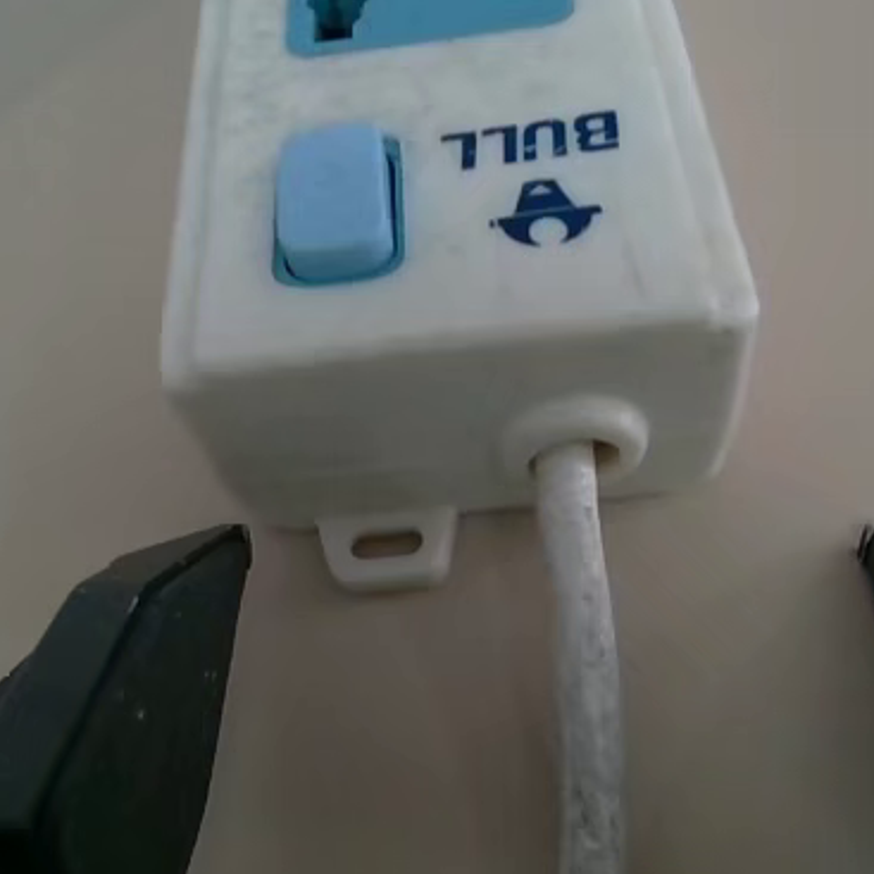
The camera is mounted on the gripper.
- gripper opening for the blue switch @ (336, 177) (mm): 11
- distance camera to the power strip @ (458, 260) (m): 0.085
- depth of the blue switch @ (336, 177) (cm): 8.7
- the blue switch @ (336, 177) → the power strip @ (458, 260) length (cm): 1.4
